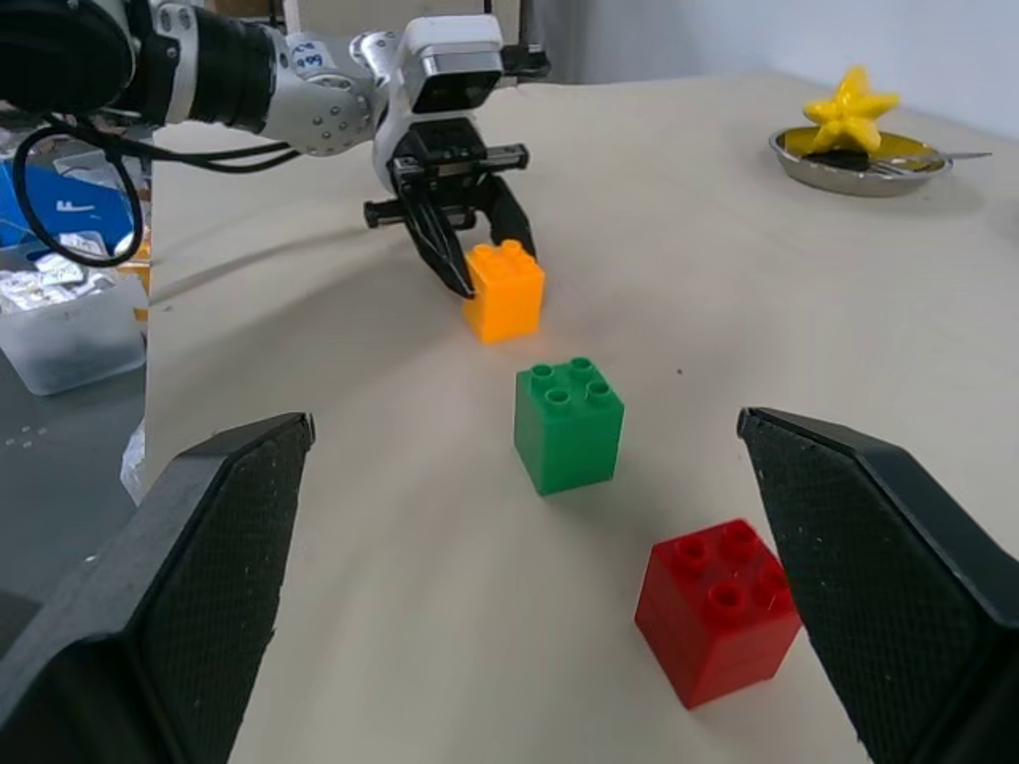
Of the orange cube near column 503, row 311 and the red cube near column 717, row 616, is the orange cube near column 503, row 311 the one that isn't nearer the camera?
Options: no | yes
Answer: yes
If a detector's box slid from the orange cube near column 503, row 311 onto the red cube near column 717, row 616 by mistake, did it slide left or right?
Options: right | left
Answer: right
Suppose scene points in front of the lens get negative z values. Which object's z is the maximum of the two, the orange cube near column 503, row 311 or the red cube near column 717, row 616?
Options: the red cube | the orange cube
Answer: the red cube
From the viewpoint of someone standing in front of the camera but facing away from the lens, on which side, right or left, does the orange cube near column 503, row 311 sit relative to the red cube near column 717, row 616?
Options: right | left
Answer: left
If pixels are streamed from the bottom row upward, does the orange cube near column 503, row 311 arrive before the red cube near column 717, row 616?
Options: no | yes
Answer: no
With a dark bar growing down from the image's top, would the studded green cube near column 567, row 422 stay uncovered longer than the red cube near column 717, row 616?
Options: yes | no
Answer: no
